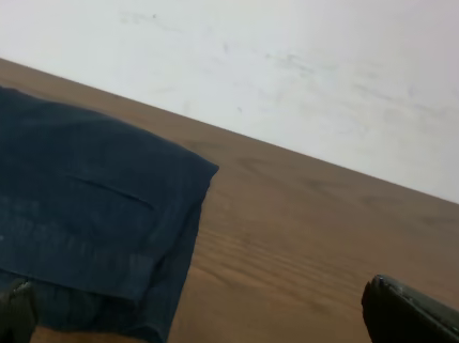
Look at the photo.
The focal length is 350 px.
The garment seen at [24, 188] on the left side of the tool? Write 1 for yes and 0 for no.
1
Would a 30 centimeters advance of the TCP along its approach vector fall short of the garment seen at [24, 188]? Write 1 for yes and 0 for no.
0
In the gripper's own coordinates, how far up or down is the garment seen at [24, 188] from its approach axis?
6.3 centimeters down
